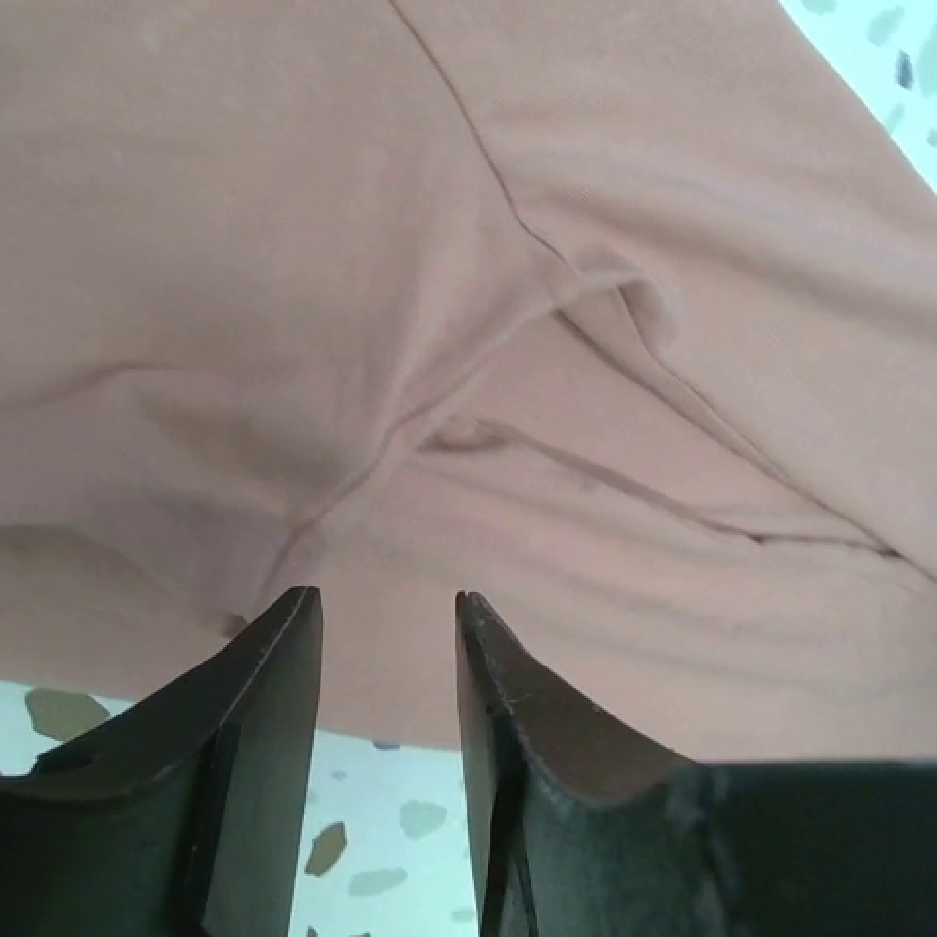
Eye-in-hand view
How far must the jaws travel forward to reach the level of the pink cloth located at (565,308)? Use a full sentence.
The approach depth from the fingertips to the pink cloth located at (565,308) is about 9.6 centimeters.
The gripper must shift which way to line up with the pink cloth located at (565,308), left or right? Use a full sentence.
With the gripper as reference, the pink cloth located at (565,308) sits to the right.
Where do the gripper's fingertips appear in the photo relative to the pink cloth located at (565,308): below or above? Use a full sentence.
In the photo, the gripper's fingertips are below the pink cloth located at (565,308).
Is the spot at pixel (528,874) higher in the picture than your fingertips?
No.
